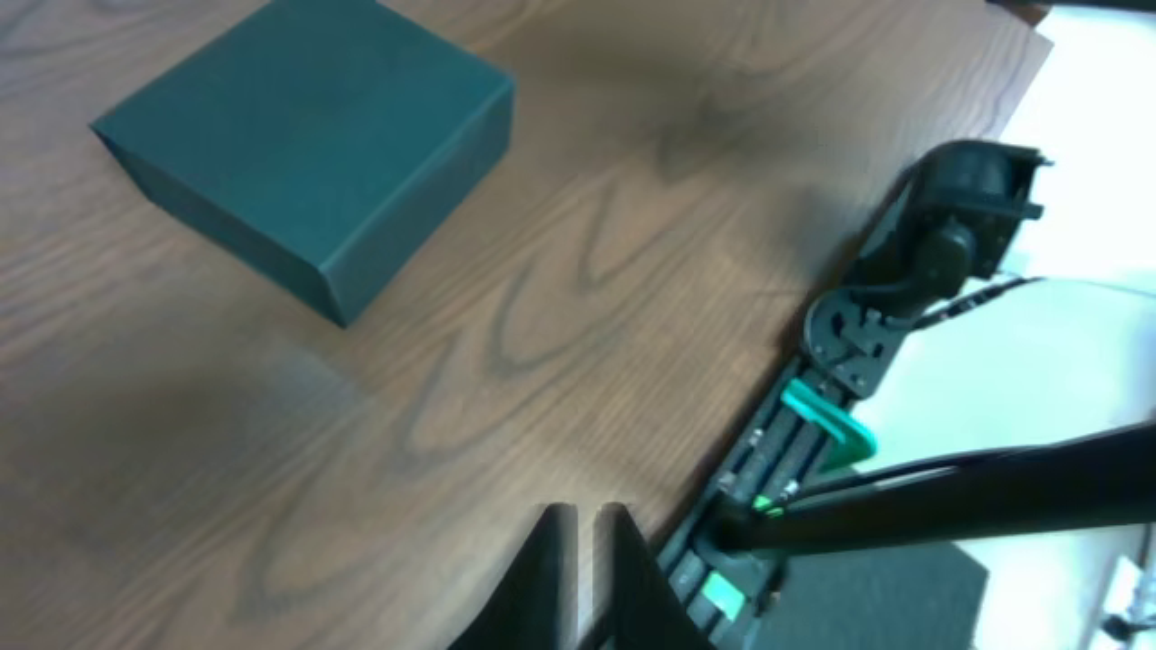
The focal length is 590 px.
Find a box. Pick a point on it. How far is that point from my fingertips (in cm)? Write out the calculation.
Where the fingertips would meet: pixel (576, 533), depth ≈ 9.5 cm
Box: pixel (311, 141), depth ≈ 37.2 cm
Forward = object depth - fingertip depth = 37.2 - 9.5 = 27.7 cm
Right of the fingertips ≈ -17.2 cm
Down from the fingertips ≈ -15.1 cm
Total distance = sqrt(forward^2 + right^2 + down^2) = sqrt(27.7^2 + (-17.2)^2 + (-15.1)^2) = 35.9 cm
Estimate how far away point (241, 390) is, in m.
0.39
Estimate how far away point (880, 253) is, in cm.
45.0
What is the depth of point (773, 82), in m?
0.61
